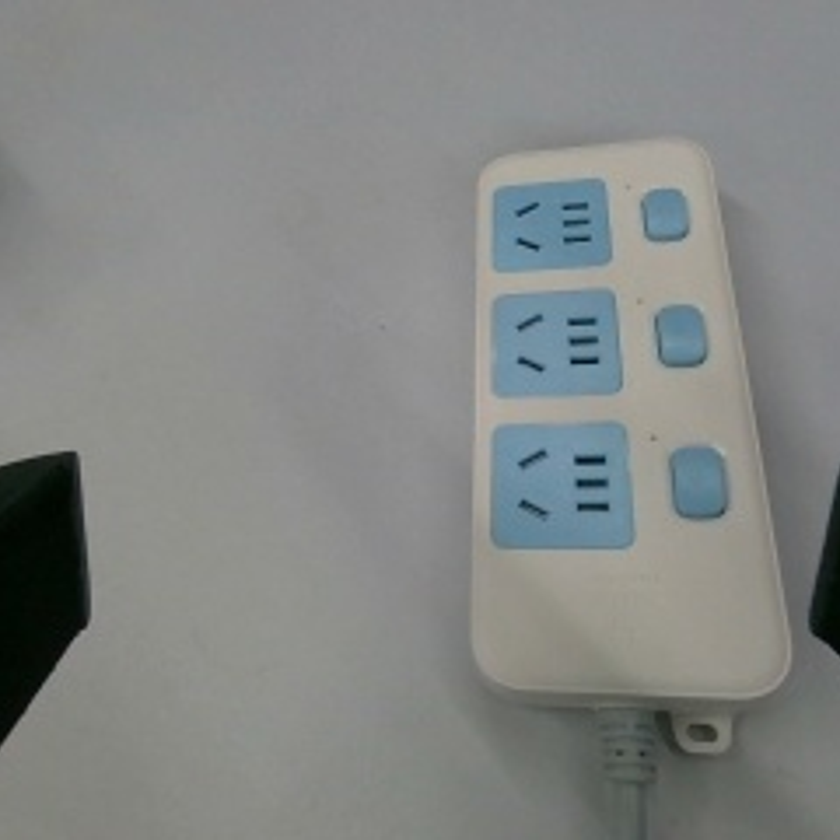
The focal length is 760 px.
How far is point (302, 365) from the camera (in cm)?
26.1
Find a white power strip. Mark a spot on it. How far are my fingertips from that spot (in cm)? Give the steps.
Where the fingertips would meet: at (430, 464), depth ≈ 11.2 cm
White power strip: at (631, 617), depth ≈ 17.3 cm
Ahead = object depth - fingertip depth = 17.3 - 11.2 = 6.1 cm
Right of the fingertips ≈ 5.1 cm
Down from the fingertips ≈ 3.9 cm
Straight-line distance = sqrt(ahead^2 + right^2 + down^2) = sqrt(6.1^2 + 5.1^2 + 3.9^2) = 8.9 cm
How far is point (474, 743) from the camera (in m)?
0.20
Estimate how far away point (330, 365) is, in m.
0.26
